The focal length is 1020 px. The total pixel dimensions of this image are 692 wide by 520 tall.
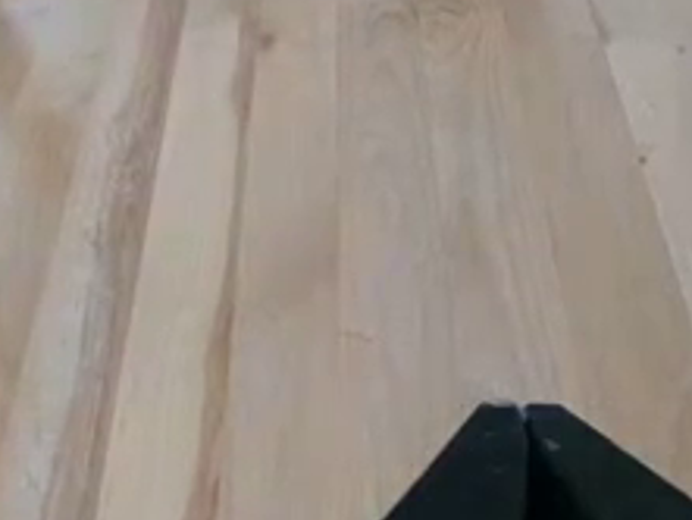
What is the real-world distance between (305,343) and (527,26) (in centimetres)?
23.2

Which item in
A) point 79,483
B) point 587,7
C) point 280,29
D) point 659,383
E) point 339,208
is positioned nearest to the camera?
point 659,383

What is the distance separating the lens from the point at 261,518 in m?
0.37

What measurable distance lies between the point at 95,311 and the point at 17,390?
0.05 m

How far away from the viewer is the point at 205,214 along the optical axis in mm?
496

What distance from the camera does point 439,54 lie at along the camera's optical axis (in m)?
0.55

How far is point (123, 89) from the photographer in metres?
0.59

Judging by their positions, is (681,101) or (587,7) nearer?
(681,101)

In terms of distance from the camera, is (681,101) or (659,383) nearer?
(659,383)

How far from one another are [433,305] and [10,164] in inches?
10.42

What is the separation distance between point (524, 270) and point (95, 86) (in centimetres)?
29.6

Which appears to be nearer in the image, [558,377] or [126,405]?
[558,377]

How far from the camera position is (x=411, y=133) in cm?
50.7

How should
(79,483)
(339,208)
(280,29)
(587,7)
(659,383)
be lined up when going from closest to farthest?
(659,383)
(79,483)
(339,208)
(587,7)
(280,29)

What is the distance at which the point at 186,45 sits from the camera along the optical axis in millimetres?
605

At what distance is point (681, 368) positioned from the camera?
1.235 feet

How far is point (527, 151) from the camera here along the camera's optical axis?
0.48 m

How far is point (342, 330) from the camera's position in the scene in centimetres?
42.6

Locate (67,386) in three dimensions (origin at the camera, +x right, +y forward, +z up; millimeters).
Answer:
(-118, 438, -54)

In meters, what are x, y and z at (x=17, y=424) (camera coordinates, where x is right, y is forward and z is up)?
(-0.136, 0.430, -0.069)

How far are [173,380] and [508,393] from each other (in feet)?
0.46

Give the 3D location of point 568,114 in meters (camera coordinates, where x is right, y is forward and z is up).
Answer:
(0.109, 0.490, 0.071)
